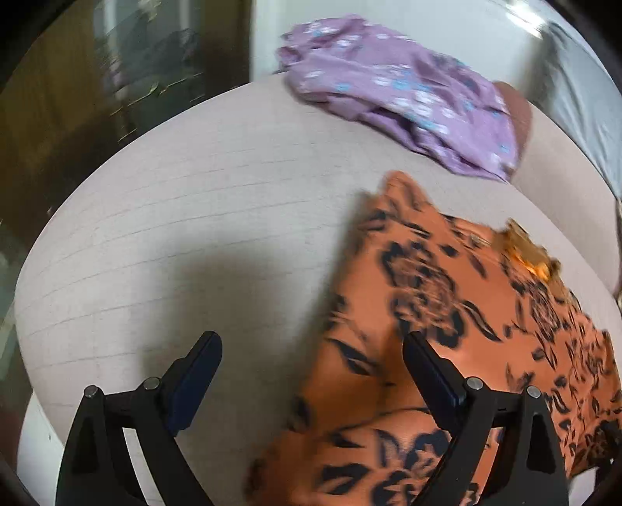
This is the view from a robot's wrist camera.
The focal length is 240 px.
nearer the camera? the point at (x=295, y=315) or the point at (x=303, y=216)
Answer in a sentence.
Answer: For the point at (x=295, y=315) versus the point at (x=303, y=216), closer to the camera is the point at (x=295, y=315).
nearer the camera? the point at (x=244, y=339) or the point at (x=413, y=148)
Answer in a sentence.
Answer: For the point at (x=244, y=339) versus the point at (x=413, y=148), closer to the camera is the point at (x=244, y=339).
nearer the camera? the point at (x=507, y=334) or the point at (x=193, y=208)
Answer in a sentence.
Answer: For the point at (x=507, y=334) versus the point at (x=193, y=208), closer to the camera is the point at (x=507, y=334).
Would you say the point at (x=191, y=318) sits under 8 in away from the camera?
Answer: Yes.
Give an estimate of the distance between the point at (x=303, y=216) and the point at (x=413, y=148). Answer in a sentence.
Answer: The distance from the point at (x=303, y=216) to the point at (x=413, y=148) is 9 in.
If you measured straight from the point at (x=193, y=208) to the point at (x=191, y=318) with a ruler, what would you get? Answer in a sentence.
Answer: Measured in 3D, the distance from the point at (x=193, y=208) to the point at (x=191, y=318) is 4 in.
